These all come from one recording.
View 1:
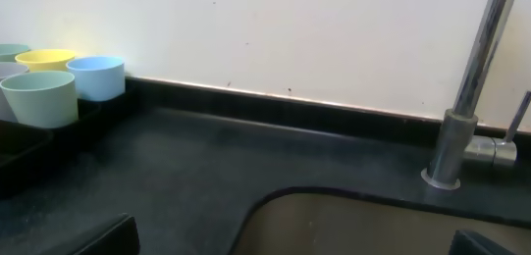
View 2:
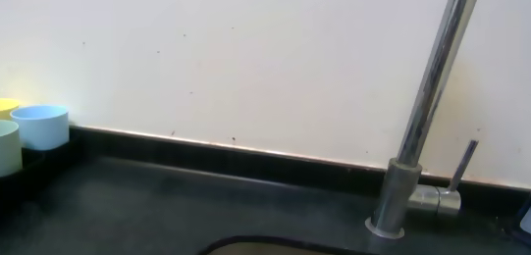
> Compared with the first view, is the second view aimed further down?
No.
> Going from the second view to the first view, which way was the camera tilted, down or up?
Down.
